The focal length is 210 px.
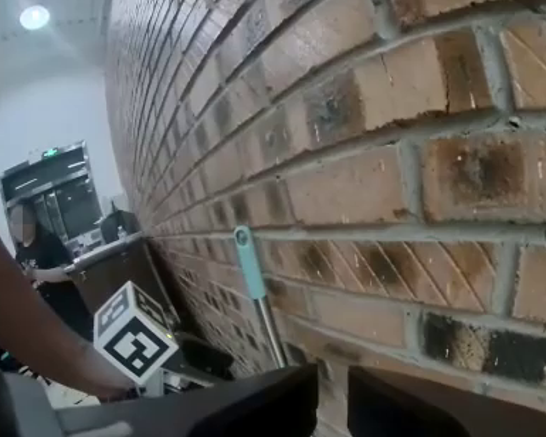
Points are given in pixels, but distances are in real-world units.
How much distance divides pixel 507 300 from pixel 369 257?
102 mm

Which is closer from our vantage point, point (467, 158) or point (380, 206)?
point (467, 158)

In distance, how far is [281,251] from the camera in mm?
249

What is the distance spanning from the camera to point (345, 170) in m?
0.15

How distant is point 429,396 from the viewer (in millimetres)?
42

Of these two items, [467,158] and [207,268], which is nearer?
[467,158]

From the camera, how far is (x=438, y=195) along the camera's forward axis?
101 millimetres

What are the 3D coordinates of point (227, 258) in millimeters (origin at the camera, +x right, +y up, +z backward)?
(-85, -72, -398)

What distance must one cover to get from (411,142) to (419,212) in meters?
0.04

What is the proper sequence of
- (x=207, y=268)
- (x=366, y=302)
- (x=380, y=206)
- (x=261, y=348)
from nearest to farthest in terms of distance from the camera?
(x=380, y=206), (x=366, y=302), (x=261, y=348), (x=207, y=268)

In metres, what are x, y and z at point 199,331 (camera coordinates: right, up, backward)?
(-0.532, -0.729, -1.342)

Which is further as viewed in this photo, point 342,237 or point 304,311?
point 304,311

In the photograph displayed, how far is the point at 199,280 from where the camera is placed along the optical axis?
67.7 cm

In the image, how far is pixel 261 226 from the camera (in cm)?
26.8

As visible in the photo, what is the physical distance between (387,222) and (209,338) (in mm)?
1257

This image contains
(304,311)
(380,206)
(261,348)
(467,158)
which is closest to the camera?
(467,158)

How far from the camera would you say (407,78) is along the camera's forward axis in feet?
0.33

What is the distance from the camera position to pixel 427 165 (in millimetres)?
103

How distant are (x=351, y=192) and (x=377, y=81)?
77mm

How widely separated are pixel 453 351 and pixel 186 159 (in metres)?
0.49

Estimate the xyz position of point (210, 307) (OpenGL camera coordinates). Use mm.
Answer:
(-223, -291, -701)

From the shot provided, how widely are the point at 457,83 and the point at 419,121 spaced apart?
3.0 cm

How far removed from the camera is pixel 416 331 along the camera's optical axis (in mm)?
128
